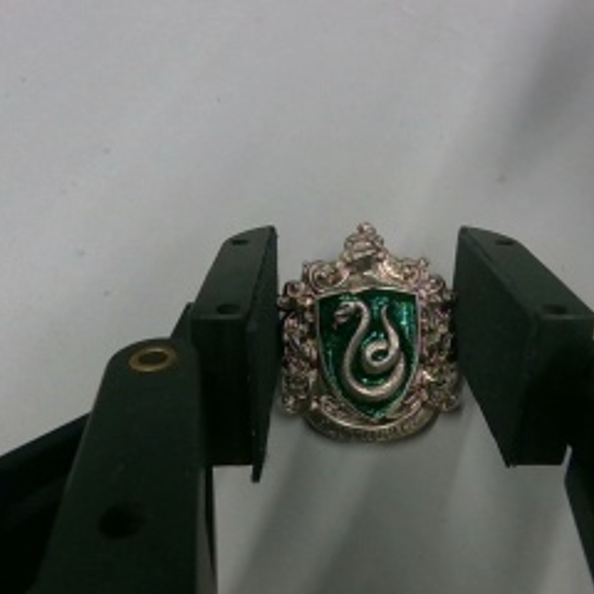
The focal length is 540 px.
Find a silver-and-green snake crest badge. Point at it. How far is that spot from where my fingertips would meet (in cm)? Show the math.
Where the fingertips would meet: pixel (377, 306), depth ≈ 11.2 cm
Silver-and-green snake crest badge: pixel (370, 379), depth ≈ 9.1 cm
Ahead = object depth - fingertip depth = 9.1 - 11.2 = -2.1 cm
Right of the fingertips ≈ -0.3 cm
Down from the fingertips ≈ 1.2 cm
Distance = sqrt(ahead^2 + right^2 + down^2) = sqrt((-2.1)^2 + (-0.3)^2 + 1.2^2) = 2.4 cm
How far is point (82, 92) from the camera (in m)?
0.140
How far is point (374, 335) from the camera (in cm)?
9.1
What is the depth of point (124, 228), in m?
0.122
